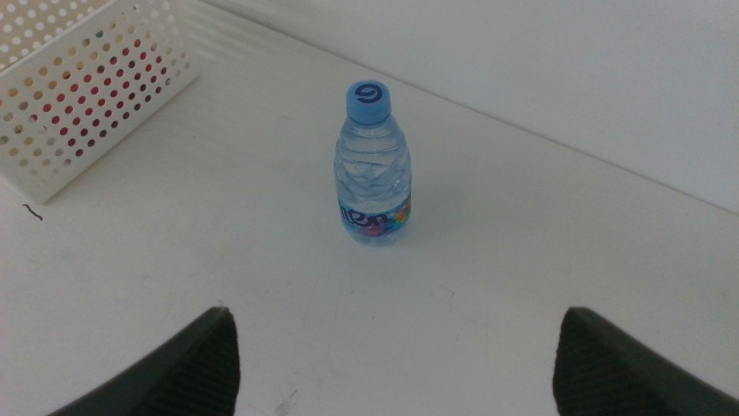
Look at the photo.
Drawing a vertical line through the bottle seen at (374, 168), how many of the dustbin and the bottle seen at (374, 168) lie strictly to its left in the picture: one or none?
one

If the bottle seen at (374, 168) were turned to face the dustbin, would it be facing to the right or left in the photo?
left

